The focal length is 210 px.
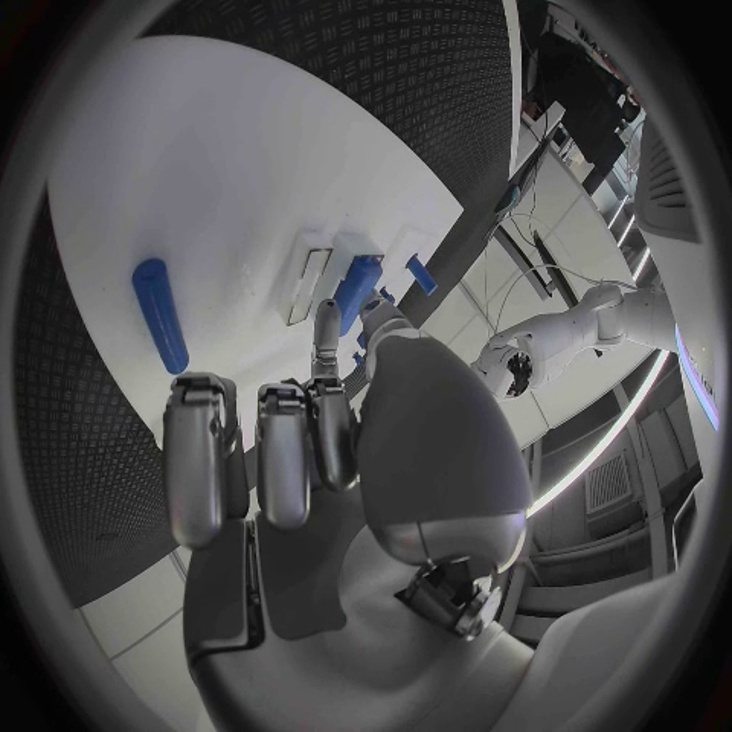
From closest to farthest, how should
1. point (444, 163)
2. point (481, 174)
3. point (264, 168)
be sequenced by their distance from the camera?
point (264, 168) < point (444, 163) < point (481, 174)

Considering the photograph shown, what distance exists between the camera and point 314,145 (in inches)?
2.88

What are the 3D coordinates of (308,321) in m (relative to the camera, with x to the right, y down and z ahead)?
(-0.049, -0.032, 0.186)

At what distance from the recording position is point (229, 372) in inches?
5.58

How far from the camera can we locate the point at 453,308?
132.7 cm

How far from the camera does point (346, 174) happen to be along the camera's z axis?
9.8 cm

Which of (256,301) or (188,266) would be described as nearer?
(188,266)

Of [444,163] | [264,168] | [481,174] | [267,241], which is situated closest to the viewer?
[264,168]

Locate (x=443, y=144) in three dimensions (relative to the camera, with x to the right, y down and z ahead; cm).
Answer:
(7.0, -15.0, 12.8)

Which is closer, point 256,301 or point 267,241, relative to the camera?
point 267,241

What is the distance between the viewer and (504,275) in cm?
109.1

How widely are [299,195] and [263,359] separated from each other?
0.117 metres

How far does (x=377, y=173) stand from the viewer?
112 mm

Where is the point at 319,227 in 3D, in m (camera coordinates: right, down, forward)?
(-0.026, -0.067, 0.115)

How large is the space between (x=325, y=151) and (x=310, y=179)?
0.014m

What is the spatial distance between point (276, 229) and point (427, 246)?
9.27 inches

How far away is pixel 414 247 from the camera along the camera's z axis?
0.231m

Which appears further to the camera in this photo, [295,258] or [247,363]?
[247,363]

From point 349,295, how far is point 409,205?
9.2cm

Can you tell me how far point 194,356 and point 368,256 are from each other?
0.129 meters

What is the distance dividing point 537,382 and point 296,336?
1.365 feet

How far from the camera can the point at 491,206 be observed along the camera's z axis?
40.6cm

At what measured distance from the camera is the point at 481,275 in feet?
3.876
